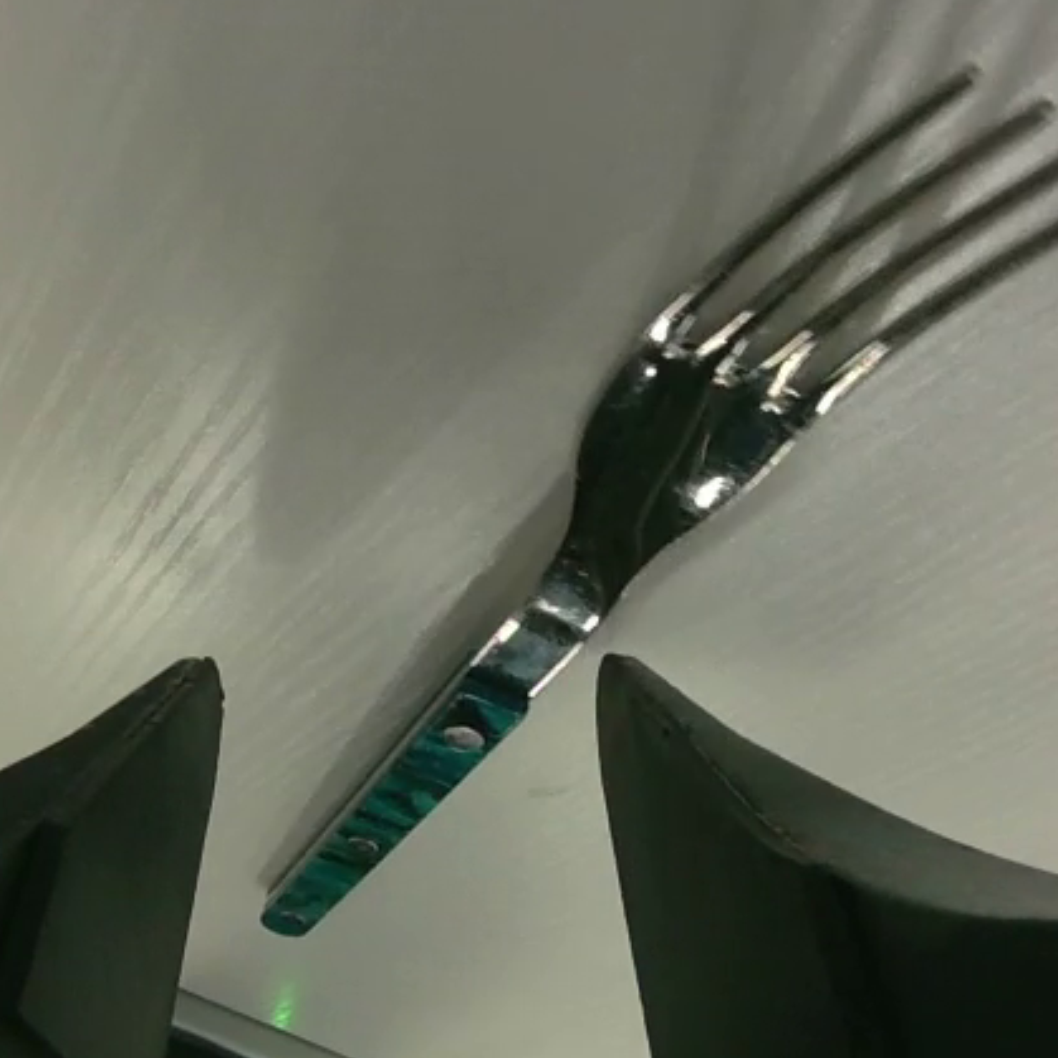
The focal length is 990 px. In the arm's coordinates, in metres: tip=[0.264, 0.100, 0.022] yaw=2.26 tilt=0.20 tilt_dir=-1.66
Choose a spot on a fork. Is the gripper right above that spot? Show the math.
Fork: at (665, 455)
Spot straight below the gripper: (416, 631)
Error right in the picture ≈ 0.032 m
Error up in the picture ≈ 0.039 m
Picture right, in the arm's axes = (cos(yaw), sin(yaw)) = (cos(2.26), sin(2.26)) = (-0.636, 0.772)
Picture up, in the arm's axes = (-sin(yaw), cos(yaw)) = (-0.772, -0.636)
Move = error right × picture right + error up × picture up = 0.032 × (-0.636, 0.772) + 0.039 × (-0.772, -0.636) = (-0.050, 0.000) m
Goal = tip + move = (0.264, 0.100) + (-0.050, 0.000) = (0.214, 0.100) m
Distance to move = √((-0.050)² + 0.000²) = 0.050 m
Lined up (within 0.02 m)? 0.050 ≥ 0.02, so no
